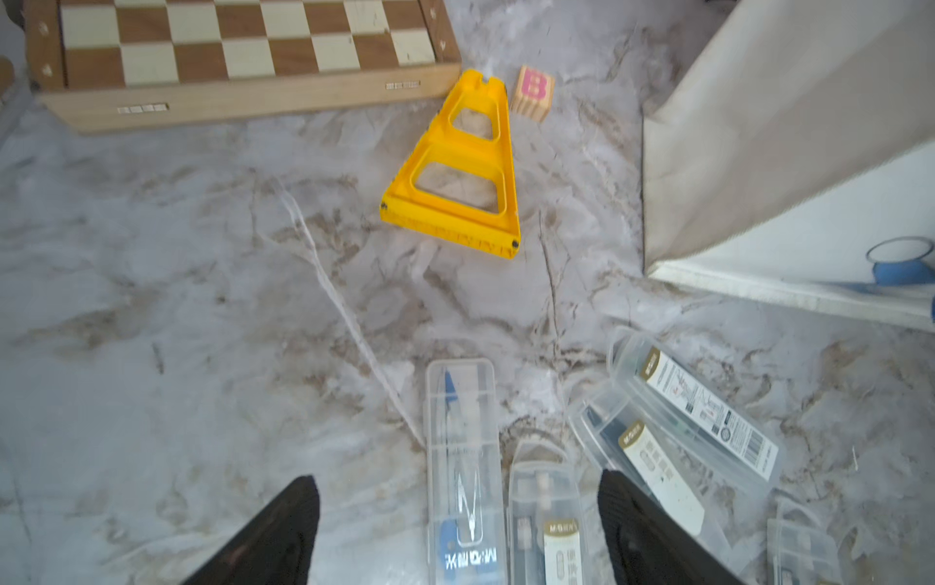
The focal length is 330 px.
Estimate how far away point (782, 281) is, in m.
0.245
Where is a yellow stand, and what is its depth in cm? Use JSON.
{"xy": [417, 210], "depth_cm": 21.5}
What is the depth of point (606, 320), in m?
0.245
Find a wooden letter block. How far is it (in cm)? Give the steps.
Position in the image: (533, 92)
Edges: (515, 89), (551, 99)
Size in pixels = √((551 − 515)² + (99 − 89)²) = 37 px
Physical size ≈ 3.0 cm
Distance = focal length × physical size ÷ size in pixels = 330 × 3.0 ÷ 37 = 26.8 cm
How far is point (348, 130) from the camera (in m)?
0.233
